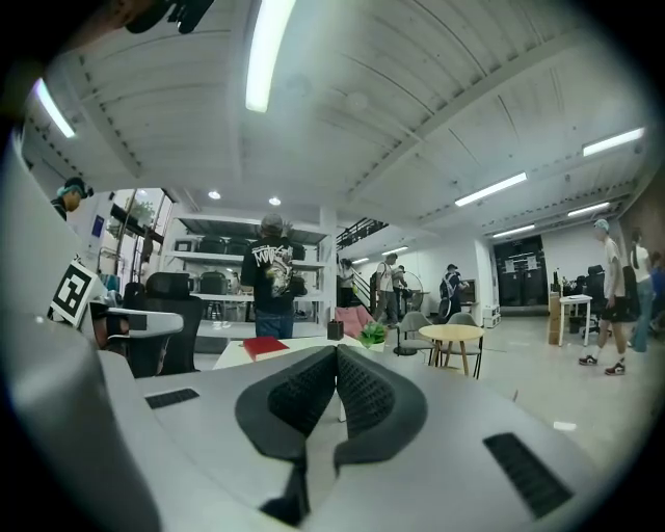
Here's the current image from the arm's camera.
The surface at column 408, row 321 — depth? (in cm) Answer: Roughly 212.0 cm
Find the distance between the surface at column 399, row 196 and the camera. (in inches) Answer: Roughly 118.1 in
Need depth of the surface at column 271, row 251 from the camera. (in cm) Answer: Roughly 117.5 cm
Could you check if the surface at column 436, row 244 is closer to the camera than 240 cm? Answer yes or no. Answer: No
